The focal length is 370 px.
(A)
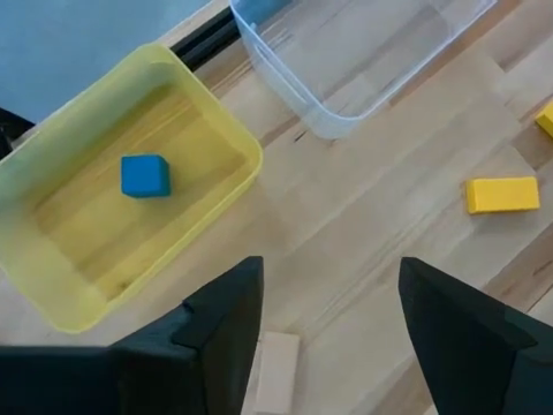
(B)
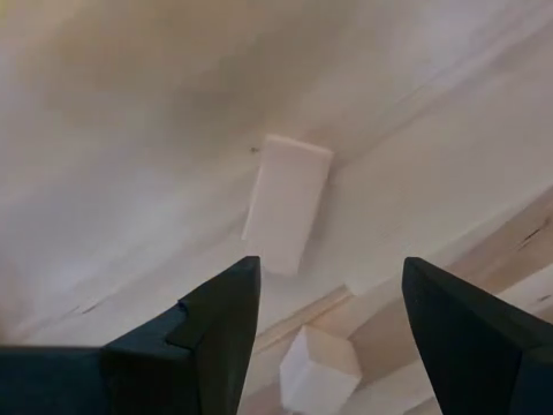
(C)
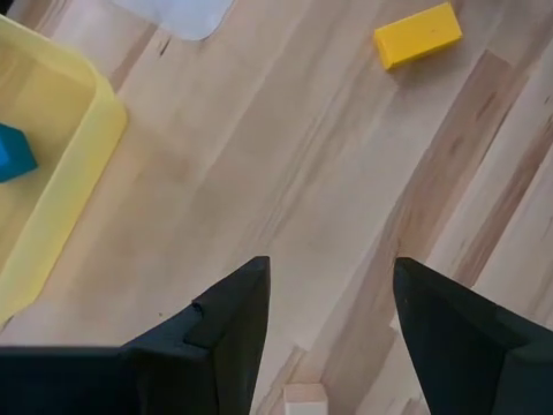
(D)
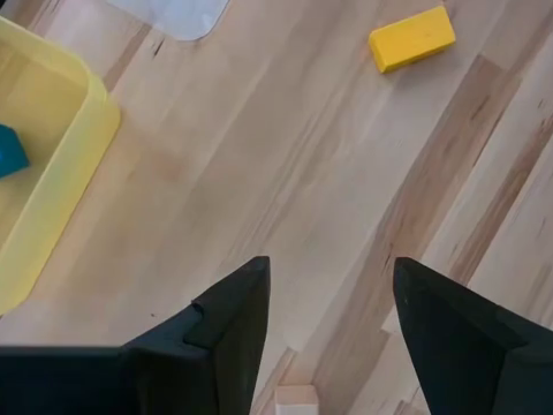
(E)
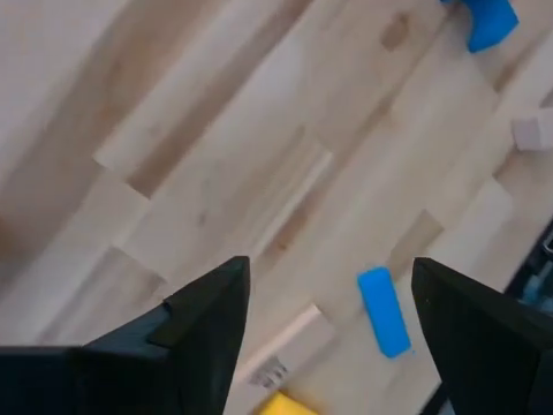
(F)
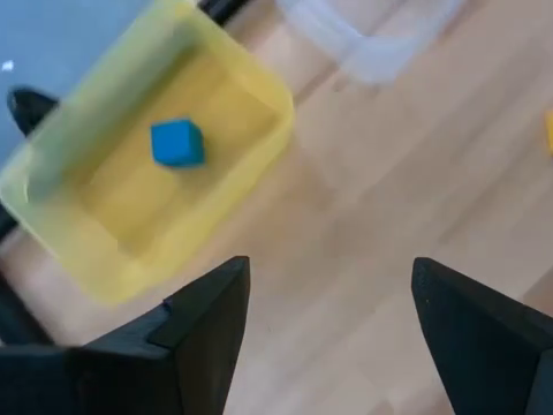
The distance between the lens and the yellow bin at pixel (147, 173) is 318 millimeters.
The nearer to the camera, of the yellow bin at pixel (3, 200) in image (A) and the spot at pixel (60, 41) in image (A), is the yellow bin at pixel (3, 200) in image (A).
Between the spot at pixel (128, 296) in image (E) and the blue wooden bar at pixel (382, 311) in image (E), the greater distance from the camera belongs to the blue wooden bar at pixel (382, 311) in image (E).
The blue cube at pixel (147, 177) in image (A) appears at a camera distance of 299 millimeters.
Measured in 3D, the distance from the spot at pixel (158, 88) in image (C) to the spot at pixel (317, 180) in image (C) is 136 millimeters.
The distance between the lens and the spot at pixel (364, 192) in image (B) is 174 millimeters.
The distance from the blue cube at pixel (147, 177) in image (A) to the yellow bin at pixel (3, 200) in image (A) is 107 millimeters.
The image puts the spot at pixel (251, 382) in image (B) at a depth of 208 millimeters.
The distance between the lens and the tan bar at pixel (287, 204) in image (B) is 175 millimeters.
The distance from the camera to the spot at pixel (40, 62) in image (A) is 1233 millimeters.
